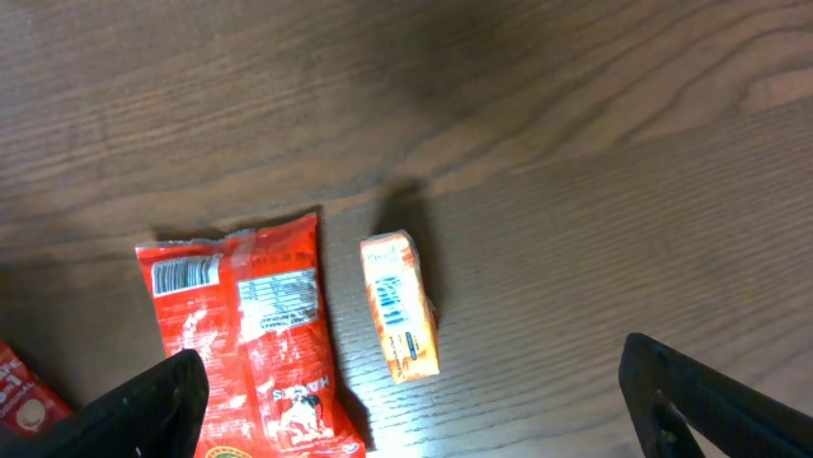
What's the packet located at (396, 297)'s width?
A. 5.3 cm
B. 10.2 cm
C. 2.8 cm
C.

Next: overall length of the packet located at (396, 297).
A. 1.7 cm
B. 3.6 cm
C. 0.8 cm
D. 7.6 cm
D.

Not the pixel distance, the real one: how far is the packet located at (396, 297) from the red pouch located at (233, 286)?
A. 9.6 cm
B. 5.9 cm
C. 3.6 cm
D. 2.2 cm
A.

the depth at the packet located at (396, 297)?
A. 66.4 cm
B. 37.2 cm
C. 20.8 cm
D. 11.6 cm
C.

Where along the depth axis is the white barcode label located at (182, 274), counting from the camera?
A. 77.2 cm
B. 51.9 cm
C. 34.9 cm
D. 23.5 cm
D.

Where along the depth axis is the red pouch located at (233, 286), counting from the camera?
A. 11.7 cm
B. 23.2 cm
B.

